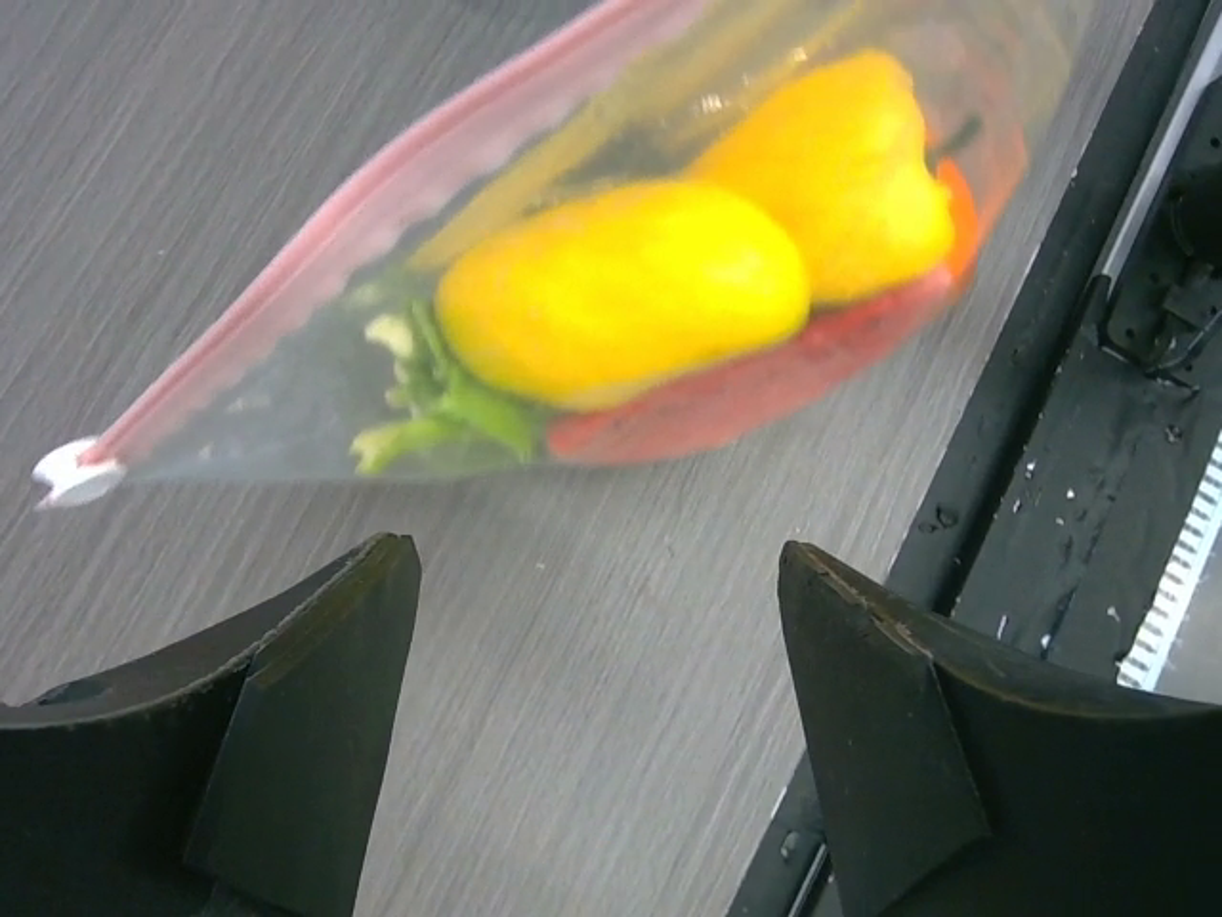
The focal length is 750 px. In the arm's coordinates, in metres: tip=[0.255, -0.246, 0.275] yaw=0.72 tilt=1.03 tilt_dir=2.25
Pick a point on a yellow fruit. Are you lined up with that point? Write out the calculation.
Yellow fruit: at (617, 291)
Going straight down, the gripper lands at: (570, 569)
Gap right in the image ~ 0.009 m
Gap up in the image ~ 0.076 m
Image right, in the arm's axes = (cos(yaw), sin(yaw)) = (cos(0.72), sin(0.72)) = (0.752, 0.659)
Image up, in the arm's axes = (-sin(yaw), cos(yaw)) = (-0.659, 0.752)
Move = gap right * image right + gap up * image up = 0.009 * (0.752, 0.659) + 0.076 * (-0.659, 0.752) = (-0.043, 0.063) m
Target = tip + move = (0.255, -0.246) + (-0.043, 0.063) = (0.212, -0.183) m
Distance to move = sqrt((-0.043)**2 + 0.063**2) = 0.076 m
Lined up (within 0.02 m)? 0.076 >= 0.02, so no
